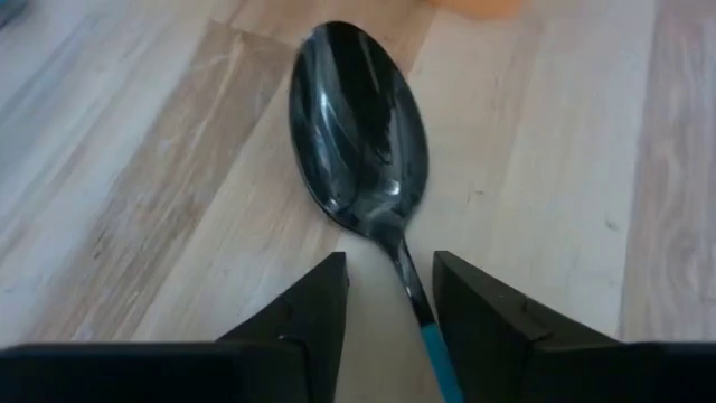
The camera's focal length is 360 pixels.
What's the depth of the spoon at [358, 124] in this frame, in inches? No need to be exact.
I'd estimate 4 in.
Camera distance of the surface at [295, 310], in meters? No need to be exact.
About 0.07 m.
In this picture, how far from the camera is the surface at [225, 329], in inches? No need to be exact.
Close to 4 in.
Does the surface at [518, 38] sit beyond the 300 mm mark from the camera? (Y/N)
N
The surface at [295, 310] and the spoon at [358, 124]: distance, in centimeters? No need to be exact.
Roughly 6 cm in a straight line.
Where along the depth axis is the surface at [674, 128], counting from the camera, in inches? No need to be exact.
5 in from the camera.
